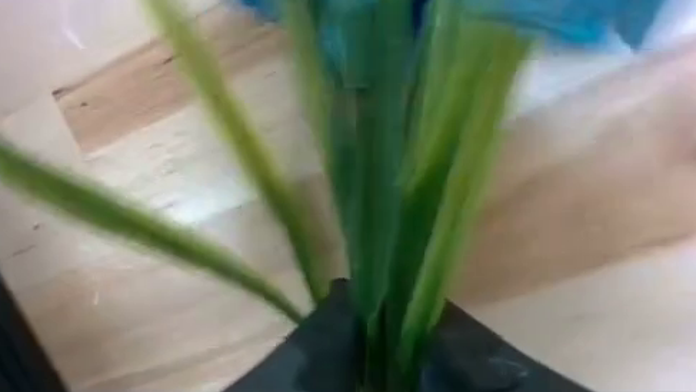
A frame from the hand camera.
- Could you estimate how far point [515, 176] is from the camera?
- ~10.1 cm.
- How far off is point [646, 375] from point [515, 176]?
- ~5.7 cm.
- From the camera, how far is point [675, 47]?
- ~9.2 cm.
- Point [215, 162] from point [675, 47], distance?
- ~9.9 cm.
